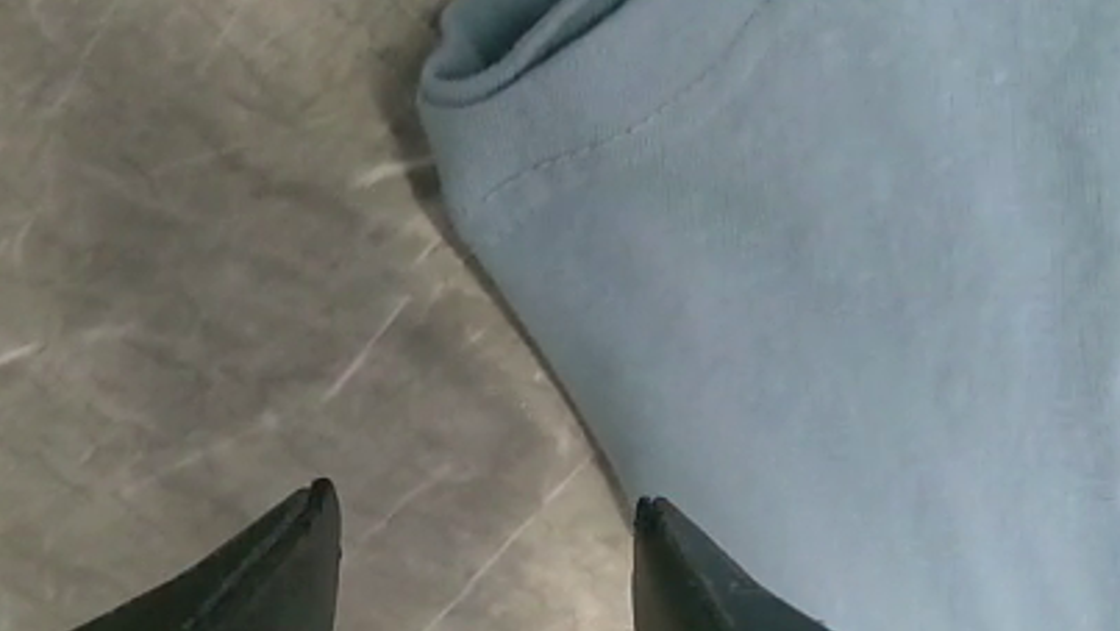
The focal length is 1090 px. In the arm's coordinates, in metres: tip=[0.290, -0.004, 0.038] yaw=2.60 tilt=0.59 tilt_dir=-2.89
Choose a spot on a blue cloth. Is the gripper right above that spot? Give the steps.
Blue cloth: pixel (935, 170)
Going straight down, the gripper lands at: (410, 420)
Offset right in the picture: about 0.098 m
Offset up in the picture: about 0.031 m
Picture right, in the arm's axes = (cos(yaw), sin(yaw)) = (cos(2.60), sin(2.60)) = (-0.857, 0.516)
Picture up, in the arm's axes = (-sin(yaw), cos(yaw)) = (-0.516, -0.857)
Move = offset right * picture right + offset up * picture up = 0.098 * (-0.857, 0.516) + 0.031 * (-0.516, -0.857) = (-0.100, 0.024) m
Goal = tip + move = (0.290, -0.004) + (-0.100, 0.024) = (0.190, 0.020) m
Distance to move = sqrt((-0.100)^2 + 0.024^2) = 0.103 m
Lined up (within 0.02 m)? 0.103 >= 0.02, so no
